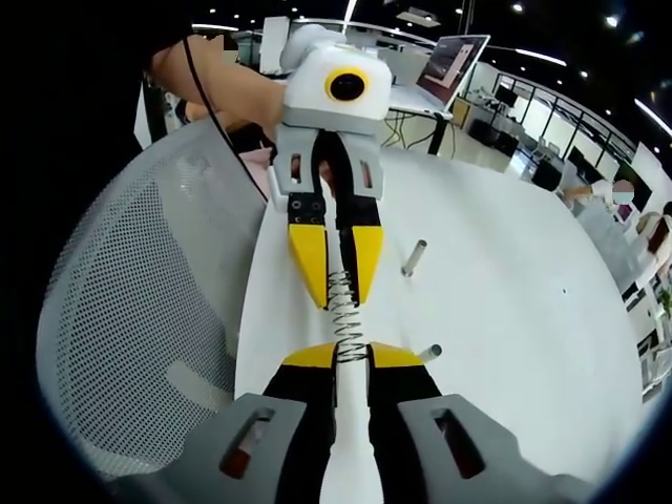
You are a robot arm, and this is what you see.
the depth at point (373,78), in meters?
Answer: 0.110 m
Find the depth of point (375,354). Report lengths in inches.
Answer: 3.7 in
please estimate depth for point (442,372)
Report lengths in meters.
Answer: 0.198 m
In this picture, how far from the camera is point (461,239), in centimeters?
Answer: 34.7 cm
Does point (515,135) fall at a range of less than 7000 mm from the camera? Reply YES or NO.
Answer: YES
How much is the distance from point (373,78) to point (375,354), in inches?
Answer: 6.2 in
